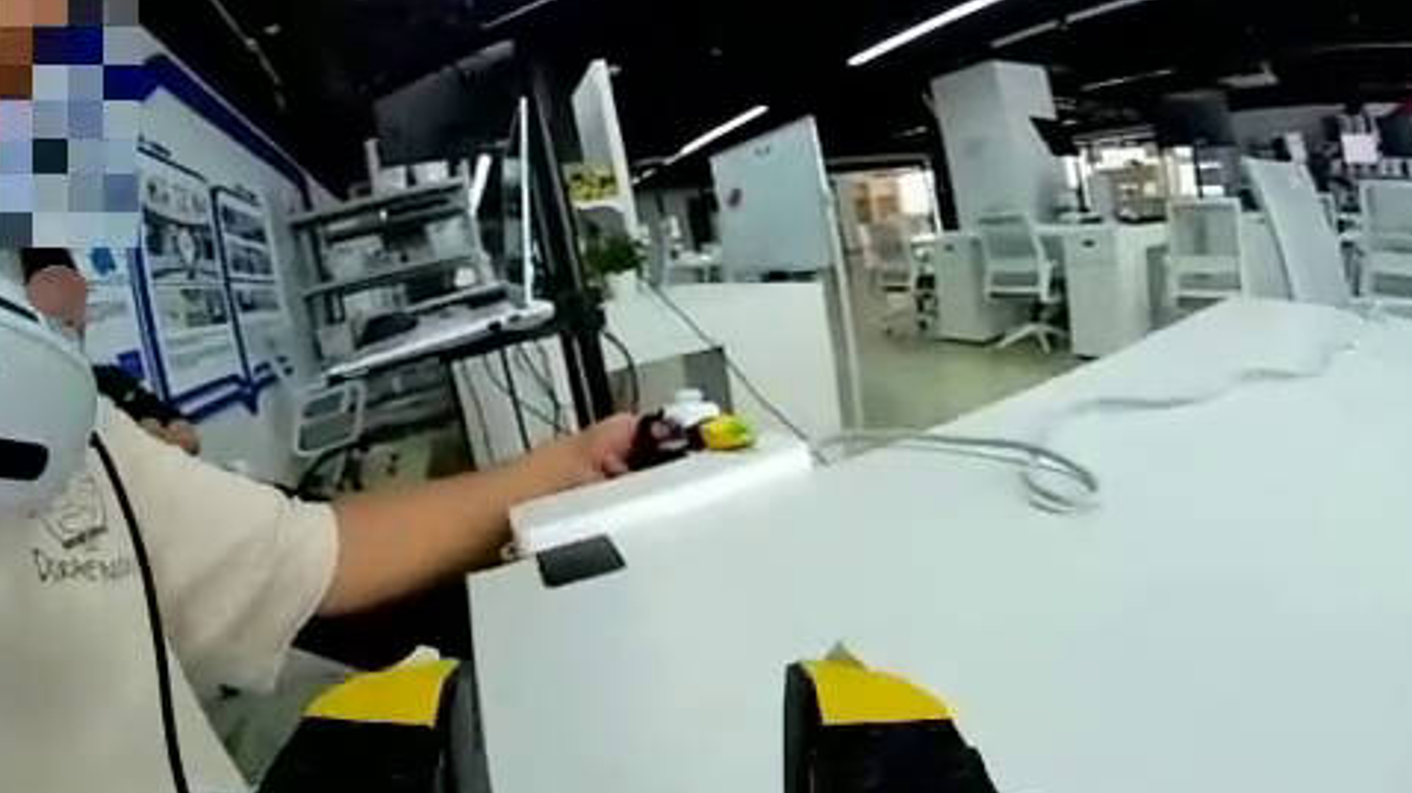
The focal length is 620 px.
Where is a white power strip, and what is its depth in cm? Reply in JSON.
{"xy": [708, 479], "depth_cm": 43.8}
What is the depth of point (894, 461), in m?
0.43
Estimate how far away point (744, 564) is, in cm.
33.6
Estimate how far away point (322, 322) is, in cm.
470.5
